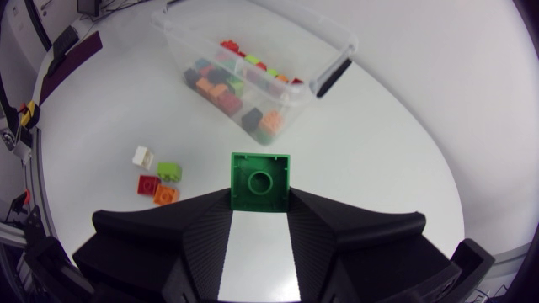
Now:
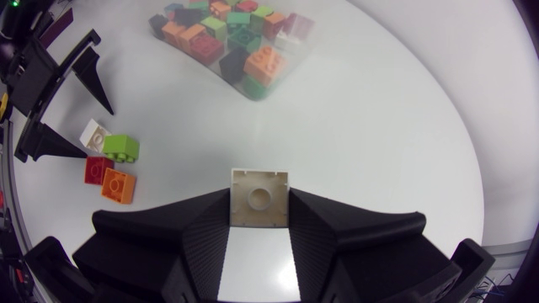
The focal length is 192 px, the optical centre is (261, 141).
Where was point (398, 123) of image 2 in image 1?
[371, 157]
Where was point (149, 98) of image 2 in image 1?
[188, 137]
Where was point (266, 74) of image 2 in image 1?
[272, 130]
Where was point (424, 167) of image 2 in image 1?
[392, 190]
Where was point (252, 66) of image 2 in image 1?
[263, 125]
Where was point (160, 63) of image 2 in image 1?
[194, 110]
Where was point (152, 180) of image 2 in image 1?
[192, 194]
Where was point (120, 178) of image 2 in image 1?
[170, 192]
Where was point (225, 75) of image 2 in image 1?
[244, 125]
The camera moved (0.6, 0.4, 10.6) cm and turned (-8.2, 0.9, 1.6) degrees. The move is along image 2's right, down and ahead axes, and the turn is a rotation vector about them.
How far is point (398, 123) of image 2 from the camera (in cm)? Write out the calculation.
In image 1: (371, 157)
Lens distortion: too large to triangulate
Estimated depth ≈ 23.4 cm
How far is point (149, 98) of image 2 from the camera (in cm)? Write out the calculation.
In image 1: (188, 137)
Lens distortion: too large to triangulate
Estimated depth ≈ 20.6 cm
